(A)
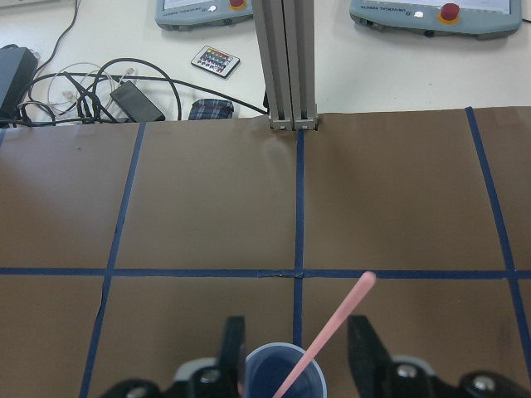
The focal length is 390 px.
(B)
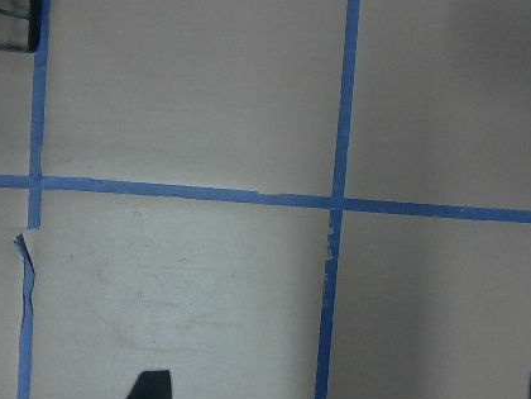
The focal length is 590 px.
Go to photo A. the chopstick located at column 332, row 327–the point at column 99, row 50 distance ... 783 mm.
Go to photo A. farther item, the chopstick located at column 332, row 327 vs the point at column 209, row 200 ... The point at column 209, row 200.
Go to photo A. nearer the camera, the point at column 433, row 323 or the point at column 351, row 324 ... The point at column 351, row 324.
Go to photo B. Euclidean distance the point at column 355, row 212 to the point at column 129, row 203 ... 184 mm.
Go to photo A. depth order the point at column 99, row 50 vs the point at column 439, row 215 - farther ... The point at column 99, row 50.
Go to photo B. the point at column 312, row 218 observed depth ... 479 mm.
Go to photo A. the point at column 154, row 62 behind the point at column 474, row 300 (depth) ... 327 mm.
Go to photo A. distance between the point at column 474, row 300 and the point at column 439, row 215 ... 106 mm.
